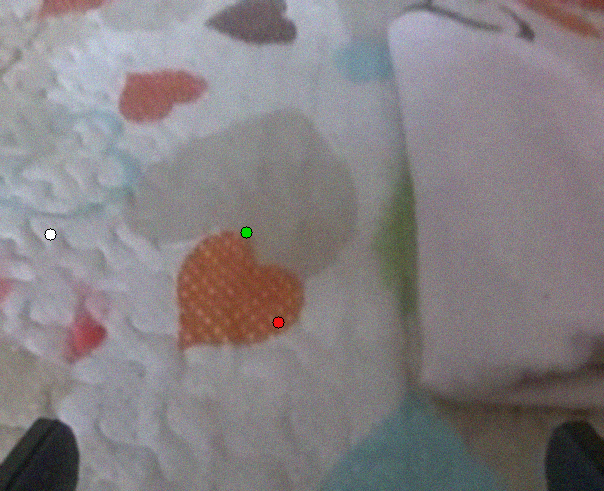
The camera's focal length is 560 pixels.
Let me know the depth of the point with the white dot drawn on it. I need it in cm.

24.9 centimeters

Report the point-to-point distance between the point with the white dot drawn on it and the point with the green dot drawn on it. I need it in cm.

9.6 centimeters

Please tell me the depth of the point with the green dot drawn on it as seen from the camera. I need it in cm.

26.0 centimeters

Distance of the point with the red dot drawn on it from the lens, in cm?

22.5 centimeters

